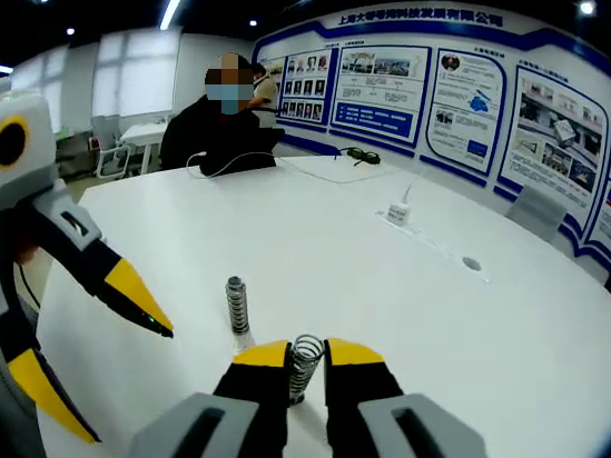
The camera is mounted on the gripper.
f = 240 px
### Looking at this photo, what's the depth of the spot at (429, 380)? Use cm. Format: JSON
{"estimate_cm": 15.2}

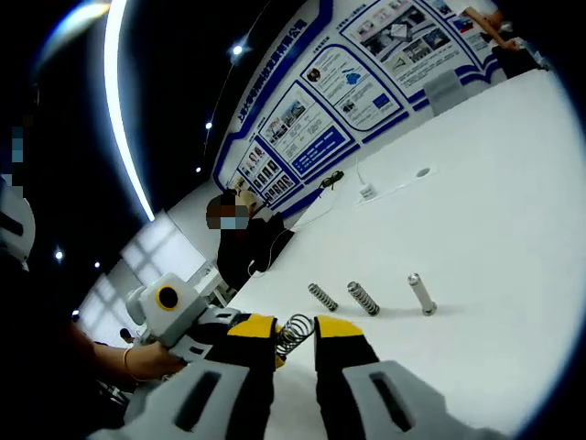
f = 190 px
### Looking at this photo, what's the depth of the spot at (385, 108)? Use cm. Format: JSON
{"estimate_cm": 162.7}

